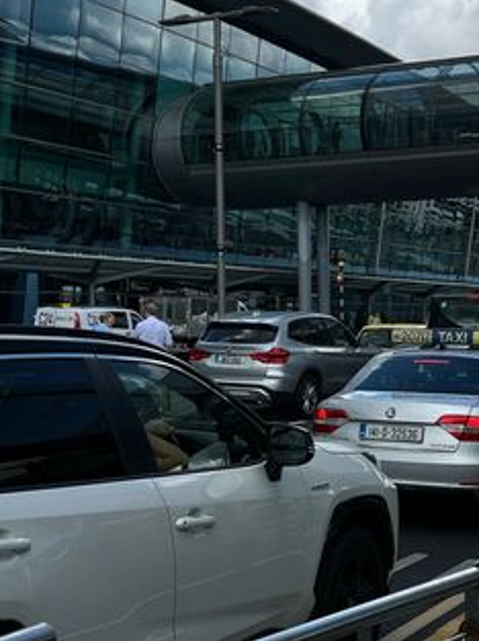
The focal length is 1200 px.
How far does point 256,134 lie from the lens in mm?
46804

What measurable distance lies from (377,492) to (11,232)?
37649 millimetres

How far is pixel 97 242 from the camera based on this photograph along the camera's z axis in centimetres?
4683

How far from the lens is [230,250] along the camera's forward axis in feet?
173

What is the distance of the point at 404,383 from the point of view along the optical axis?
35.5 ft

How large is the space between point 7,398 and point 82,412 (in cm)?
36

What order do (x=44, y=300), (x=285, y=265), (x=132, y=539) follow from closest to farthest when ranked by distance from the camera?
(x=132, y=539) → (x=44, y=300) → (x=285, y=265)

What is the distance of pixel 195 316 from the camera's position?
151 ft

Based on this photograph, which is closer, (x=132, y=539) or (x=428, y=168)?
(x=132, y=539)

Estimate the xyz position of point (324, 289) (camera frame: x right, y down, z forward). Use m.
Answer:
(3.52, -1.27, 49.44)

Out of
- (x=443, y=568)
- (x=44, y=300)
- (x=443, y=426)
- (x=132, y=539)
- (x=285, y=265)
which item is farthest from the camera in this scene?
(x=285, y=265)

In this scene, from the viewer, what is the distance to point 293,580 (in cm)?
535

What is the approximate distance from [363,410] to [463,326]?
14204mm

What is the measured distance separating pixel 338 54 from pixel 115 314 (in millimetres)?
31420

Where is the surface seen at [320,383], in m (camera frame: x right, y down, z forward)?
(1.42, 1.12, 21.02)

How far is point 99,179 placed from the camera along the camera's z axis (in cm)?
4698

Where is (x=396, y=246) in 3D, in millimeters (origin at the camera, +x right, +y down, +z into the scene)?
(8606, -4057, 65481)

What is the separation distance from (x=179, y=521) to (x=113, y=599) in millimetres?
499

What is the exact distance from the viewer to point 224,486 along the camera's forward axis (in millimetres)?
5026

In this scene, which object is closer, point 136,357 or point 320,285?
point 136,357

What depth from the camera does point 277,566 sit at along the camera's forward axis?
5.22m

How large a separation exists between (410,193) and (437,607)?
152ft

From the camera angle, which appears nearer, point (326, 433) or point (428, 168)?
point (326, 433)
